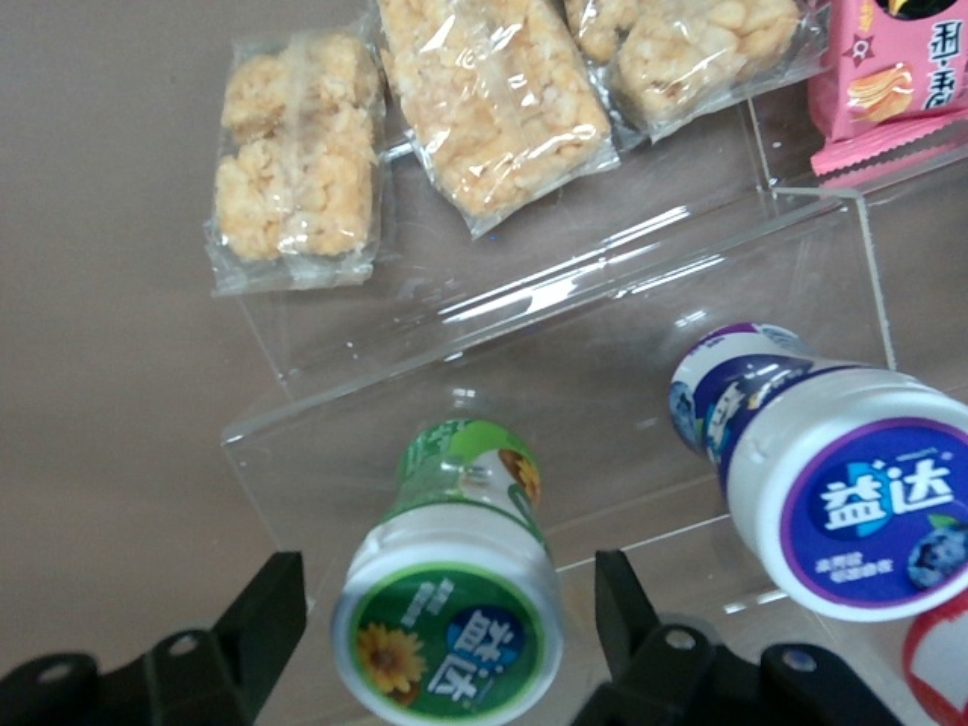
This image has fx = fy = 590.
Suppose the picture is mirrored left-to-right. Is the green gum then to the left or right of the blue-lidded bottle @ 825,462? Right
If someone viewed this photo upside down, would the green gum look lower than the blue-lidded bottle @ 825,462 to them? No
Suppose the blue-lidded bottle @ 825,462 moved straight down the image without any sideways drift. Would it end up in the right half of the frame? Yes
